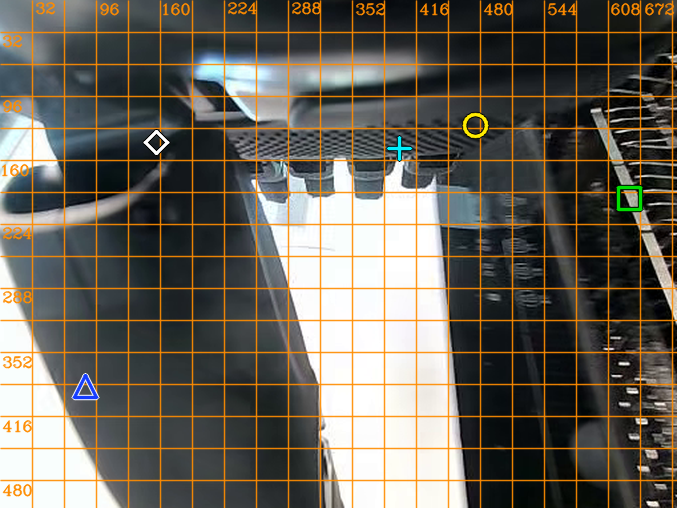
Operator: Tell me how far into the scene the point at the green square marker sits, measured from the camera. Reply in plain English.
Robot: Seen from the camera, the point at the green square marker lies at a depth of 387mm.
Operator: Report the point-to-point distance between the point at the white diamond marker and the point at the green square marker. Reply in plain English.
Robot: The actual distance between the point at the white diamond marker and the point at the green square marker is close to 457mm.
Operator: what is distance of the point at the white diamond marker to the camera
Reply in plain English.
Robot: The point at the white diamond marker is at a depth of 49mm.
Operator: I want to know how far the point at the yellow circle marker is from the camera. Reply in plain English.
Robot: The distance between the lens and the point at the yellow circle marker is 67mm.
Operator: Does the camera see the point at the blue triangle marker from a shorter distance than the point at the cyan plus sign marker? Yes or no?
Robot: yes
